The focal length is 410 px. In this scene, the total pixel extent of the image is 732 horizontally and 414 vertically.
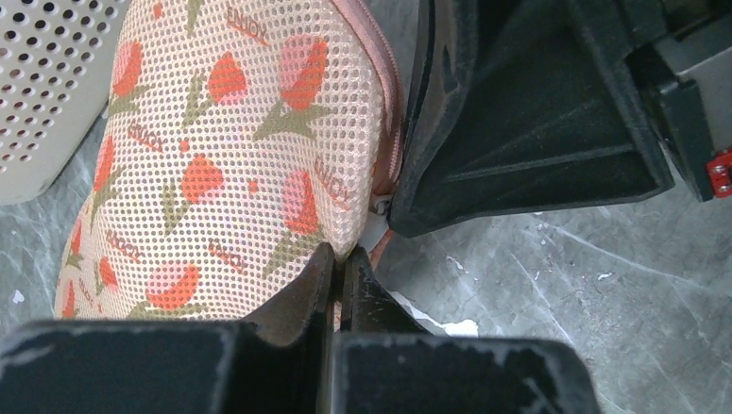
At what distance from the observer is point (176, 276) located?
17.9 cm

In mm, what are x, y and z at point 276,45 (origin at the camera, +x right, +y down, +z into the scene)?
(-30, -53, 134)

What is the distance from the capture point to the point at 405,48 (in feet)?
0.735

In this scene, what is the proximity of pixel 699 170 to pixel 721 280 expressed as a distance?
155 millimetres

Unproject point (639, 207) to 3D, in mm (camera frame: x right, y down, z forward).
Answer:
(133, 0, 197)

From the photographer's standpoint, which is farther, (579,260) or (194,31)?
(579,260)

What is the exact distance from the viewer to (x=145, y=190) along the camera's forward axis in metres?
0.177

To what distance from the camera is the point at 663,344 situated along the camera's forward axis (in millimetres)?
199

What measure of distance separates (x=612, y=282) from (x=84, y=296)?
0.270m

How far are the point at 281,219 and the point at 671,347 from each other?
196 millimetres

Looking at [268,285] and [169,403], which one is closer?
[169,403]

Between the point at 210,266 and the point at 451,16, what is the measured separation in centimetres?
14.6

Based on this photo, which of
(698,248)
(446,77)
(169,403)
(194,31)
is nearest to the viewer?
(169,403)

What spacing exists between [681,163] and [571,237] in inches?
5.18

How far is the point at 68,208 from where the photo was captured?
304mm

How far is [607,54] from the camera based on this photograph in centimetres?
6.4

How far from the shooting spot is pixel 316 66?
0.125 meters

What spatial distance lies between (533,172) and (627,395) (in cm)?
16.5

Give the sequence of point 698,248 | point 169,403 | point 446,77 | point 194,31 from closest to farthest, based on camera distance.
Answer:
1. point 169,403
2. point 446,77
3. point 194,31
4. point 698,248

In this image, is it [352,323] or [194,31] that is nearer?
[352,323]

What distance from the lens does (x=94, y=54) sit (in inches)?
9.57

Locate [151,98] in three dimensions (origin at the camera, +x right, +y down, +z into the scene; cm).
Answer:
(-9.1, -4.6, 17.1)

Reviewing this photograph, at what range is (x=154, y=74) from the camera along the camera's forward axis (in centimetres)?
16.9
